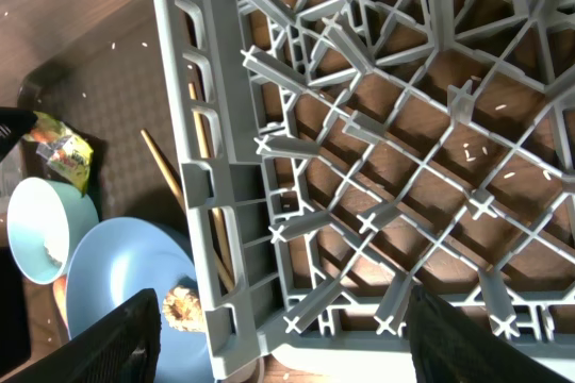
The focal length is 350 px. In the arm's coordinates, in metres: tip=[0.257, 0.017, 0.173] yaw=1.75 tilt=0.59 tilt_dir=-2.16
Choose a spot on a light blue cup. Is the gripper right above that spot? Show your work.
Light blue cup: at (45, 209)
Going straight down, the gripper lands at: (393, 229)
Offset right in the image ≈ -0.401 m
Offset up in the image ≈ -0.001 m
Image right, in the arm's axes = (cos(yaw), sin(yaw)) = (cos(1.75), sin(1.75)) = (-0.178, 0.984)
Image up, in the arm's axes = (-sin(yaw), cos(yaw)) = (-0.984, -0.178)
Move = offset right × image right + offset up × image up = -0.401 × (-0.178, 0.984) + (-0.001) × (-0.984, -0.178) = (0.072, -0.394) m
Target = tip + move = (0.257, 0.017) + (0.072, -0.394) = (0.329, -0.377) m
Length of the move = √(0.072² + (-0.394)²) = 0.401 m
Lined up (within 0.02 m)? 0.401 ≥ 0.02, so no
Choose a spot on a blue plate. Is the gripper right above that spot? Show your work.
Blue plate: at (130, 259)
Going straight down, the gripper lands at: (393, 229)
Offset right in the image ≈ -0.268 m
Offset up in the image ≈ -0.050 m
Image right, in the arm's axes = (cos(yaw), sin(yaw)) = (cos(1.75), sin(1.75)) = (-0.178, 0.984)
Image up, in the arm's axes = (-sin(yaw), cos(yaw)) = (-0.984, -0.178)
Move = offset right × image right + offset up × image up = -0.268 × (-0.178, 0.984) + (-0.050) × (-0.984, -0.178) = (0.097, -0.255) m
Target = tip + move = (0.257, 0.017) + (0.097, -0.255) = (0.354, -0.238) m
Length of the move = √(0.097² + (-0.255)²) = 0.273 m
Lined up (within 0.02 m)? 0.273 ≥ 0.02, so no
